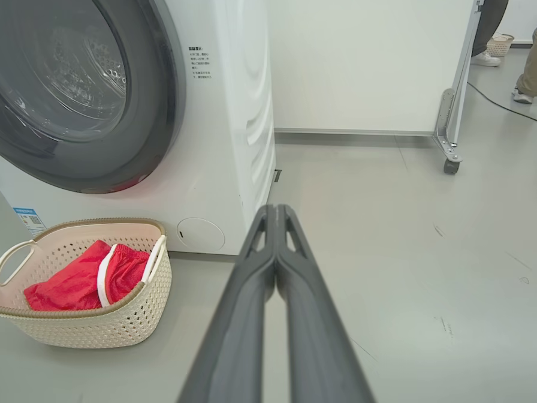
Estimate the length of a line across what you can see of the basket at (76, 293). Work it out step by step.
Physical size: about 24.5 cm
Edges: (74, 222), (79, 347)
Size in the image = sqrt((79 - 74)^2 + (347 - 222)^2) = 125 px
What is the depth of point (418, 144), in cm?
107.8
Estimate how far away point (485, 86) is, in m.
1.580
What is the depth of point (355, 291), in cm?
58.8
